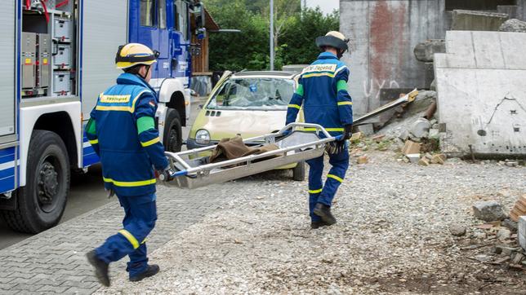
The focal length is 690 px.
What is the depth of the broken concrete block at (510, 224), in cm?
649.0
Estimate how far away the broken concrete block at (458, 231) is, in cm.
661.1
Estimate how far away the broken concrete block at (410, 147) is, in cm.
1180.1
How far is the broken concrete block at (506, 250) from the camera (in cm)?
577.3
